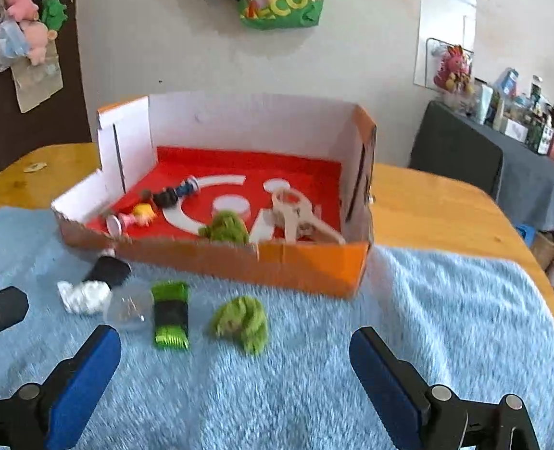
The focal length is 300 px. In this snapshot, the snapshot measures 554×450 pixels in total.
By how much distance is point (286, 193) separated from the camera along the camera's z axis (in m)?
0.305

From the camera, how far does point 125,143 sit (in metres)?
0.310

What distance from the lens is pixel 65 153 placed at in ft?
1.535

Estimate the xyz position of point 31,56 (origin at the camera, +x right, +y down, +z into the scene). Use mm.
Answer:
(-1009, -791, 801)

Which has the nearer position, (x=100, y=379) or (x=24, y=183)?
(x=100, y=379)

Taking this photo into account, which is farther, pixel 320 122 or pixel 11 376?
pixel 320 122

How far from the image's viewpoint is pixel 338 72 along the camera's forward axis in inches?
44.63

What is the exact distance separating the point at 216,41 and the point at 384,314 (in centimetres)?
129.9

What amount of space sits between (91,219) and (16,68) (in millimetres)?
1262

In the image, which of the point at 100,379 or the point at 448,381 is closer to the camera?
the point at 100,379

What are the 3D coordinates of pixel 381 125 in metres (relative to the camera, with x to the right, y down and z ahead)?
(0.477, -0.449, 1.235)

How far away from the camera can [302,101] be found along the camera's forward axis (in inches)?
12.76

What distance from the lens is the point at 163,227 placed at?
0.269 m

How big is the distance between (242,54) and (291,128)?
1.030 metres

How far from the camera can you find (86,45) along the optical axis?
3.420ft

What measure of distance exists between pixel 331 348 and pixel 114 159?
29.4 centimetres

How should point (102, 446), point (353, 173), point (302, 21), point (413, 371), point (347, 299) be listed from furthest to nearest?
1. point (302, 21)
2. point (353, 173)
3. point (347, 299)
4. point (102, 446)
5. point (413, 371)

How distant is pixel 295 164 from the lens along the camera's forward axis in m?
0.368

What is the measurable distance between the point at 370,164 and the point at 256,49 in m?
1.154

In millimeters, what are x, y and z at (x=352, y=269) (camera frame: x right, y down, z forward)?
(51, 28, 192)

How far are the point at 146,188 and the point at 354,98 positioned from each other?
111.5 cm

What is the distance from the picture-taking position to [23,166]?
0.423 metres

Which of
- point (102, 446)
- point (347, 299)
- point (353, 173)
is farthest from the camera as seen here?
point (353, 173)
